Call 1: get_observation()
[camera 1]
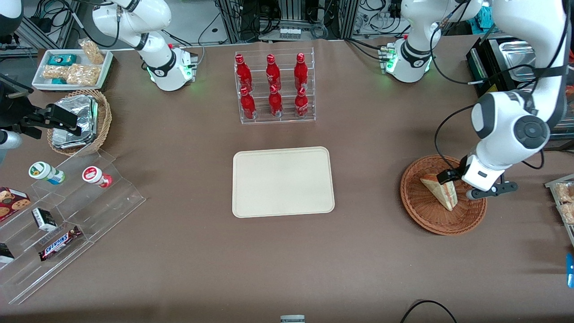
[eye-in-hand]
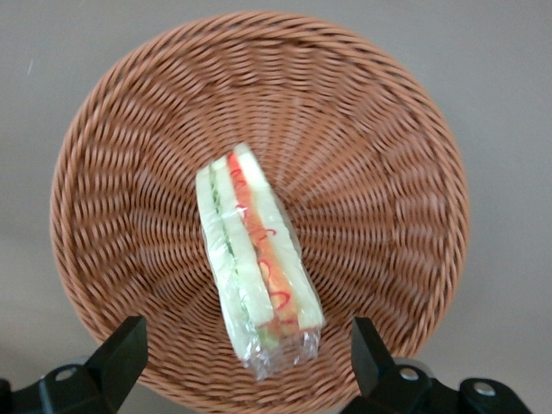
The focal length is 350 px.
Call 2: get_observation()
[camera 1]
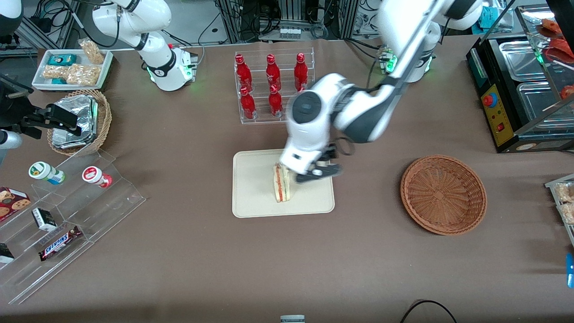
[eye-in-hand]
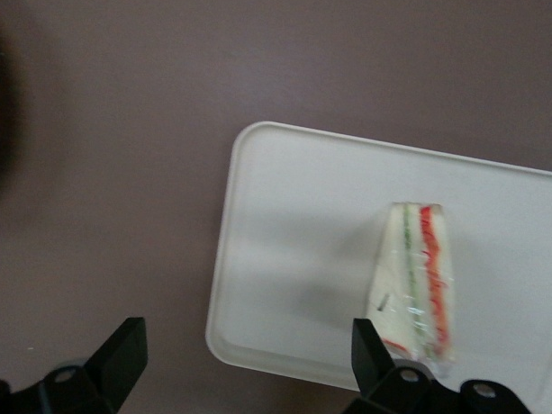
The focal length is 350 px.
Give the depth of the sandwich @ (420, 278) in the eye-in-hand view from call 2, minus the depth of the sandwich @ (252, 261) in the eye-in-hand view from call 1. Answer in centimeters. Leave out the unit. 14.1
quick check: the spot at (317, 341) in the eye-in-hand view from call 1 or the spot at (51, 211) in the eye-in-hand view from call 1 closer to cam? spot at (317, 341) in the eye-in-hand view from call 1
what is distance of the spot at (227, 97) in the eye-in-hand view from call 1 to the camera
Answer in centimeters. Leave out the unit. 27.5
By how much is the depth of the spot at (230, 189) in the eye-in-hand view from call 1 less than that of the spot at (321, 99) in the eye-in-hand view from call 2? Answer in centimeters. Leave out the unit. 14.4
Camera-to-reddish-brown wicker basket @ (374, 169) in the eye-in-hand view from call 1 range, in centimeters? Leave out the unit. 27.9
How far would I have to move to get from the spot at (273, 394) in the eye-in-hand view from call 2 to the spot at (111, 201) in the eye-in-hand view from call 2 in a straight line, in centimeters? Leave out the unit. 28.6
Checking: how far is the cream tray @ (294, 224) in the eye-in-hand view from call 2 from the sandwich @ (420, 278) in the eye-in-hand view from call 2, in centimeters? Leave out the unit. 13.2
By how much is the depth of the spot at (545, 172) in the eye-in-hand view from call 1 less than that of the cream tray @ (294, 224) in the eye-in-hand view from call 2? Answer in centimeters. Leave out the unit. 8.2
